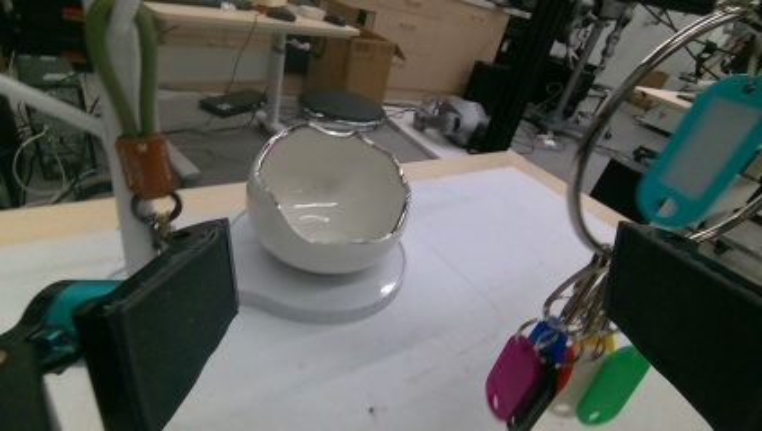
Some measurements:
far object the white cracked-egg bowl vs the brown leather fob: white cracked-egg bowl
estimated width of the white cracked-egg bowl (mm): 128
